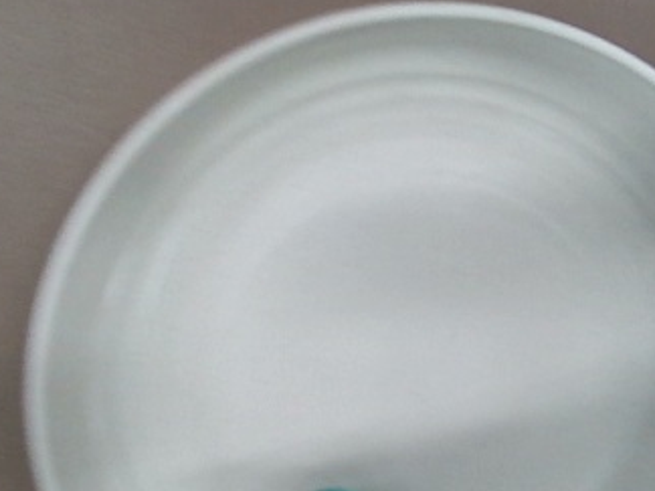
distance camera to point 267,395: 211 millimetres
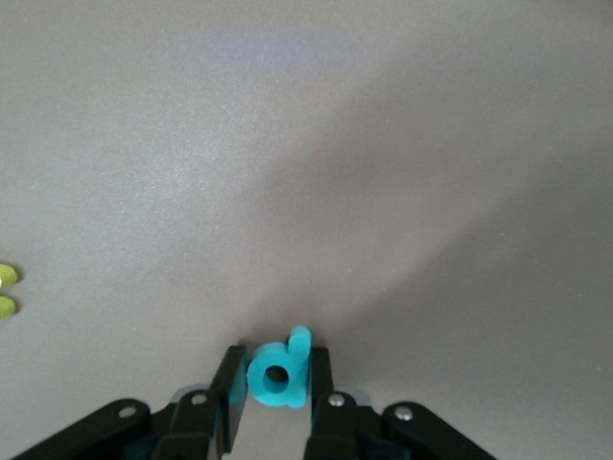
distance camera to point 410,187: 143 millimetres
